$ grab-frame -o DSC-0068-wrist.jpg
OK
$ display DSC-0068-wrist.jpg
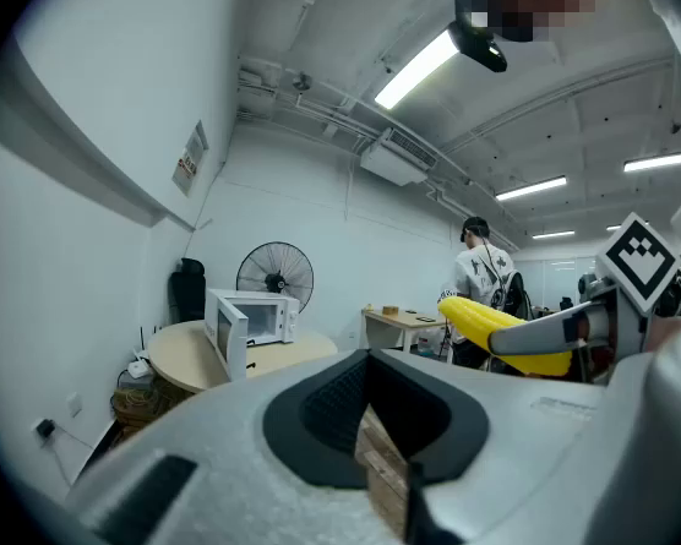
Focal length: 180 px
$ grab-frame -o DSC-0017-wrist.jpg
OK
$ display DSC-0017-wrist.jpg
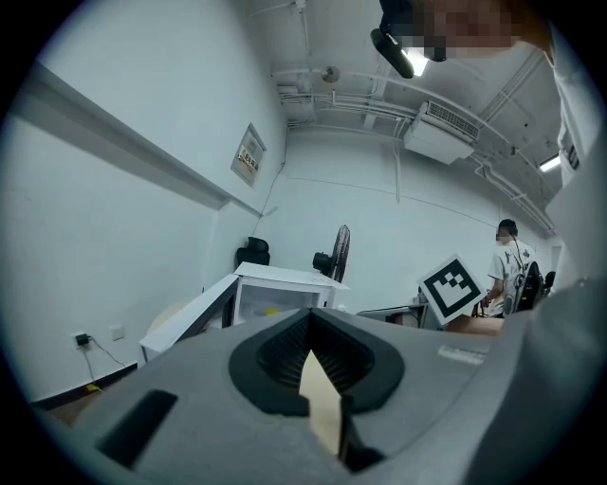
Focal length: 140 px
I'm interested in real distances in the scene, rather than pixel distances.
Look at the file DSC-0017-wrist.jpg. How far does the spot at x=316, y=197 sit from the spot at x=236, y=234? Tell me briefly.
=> ~1.12 metres
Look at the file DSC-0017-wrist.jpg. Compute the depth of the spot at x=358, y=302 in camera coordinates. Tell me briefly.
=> It's roughly 1.70 metres from the lens.
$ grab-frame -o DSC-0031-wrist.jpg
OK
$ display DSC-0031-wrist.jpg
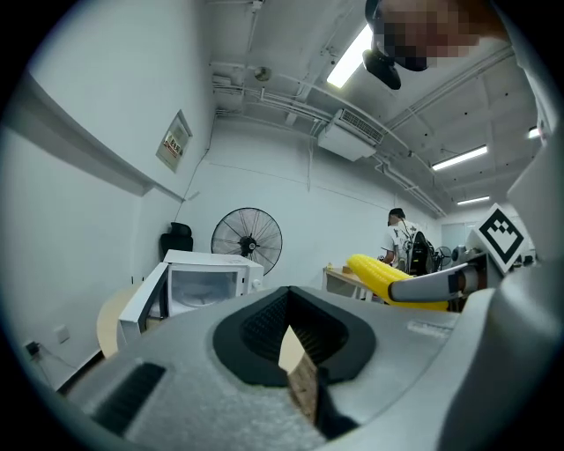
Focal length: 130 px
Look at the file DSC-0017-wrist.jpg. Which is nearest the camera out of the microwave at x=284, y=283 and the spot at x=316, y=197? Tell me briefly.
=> I'd say the microwave at x=284, y=283.
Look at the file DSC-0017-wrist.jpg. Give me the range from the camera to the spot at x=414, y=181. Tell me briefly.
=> The depth is 1.75 metres.
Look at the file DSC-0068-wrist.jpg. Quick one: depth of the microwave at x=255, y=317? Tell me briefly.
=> Estimated at 1.12 metres.
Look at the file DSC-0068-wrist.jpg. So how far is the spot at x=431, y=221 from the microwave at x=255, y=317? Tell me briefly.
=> ~3.51 metres
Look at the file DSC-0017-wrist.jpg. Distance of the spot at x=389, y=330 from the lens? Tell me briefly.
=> It's 0.07 metres away.
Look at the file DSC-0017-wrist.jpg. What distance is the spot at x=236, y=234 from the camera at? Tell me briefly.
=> Around 1.44 metres.
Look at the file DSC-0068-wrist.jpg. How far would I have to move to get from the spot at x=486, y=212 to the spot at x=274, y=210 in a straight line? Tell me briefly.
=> 4.87 metres or so.
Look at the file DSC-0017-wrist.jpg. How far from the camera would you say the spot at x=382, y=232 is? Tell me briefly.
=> That's 1.75 metres.
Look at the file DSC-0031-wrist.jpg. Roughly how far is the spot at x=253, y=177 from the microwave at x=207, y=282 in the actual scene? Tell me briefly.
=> The distance is about 1.63 metres.
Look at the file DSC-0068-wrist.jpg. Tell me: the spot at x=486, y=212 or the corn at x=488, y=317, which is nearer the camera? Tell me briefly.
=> That's the corn at x=488, y=317.
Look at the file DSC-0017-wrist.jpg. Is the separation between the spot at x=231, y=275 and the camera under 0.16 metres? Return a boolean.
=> false
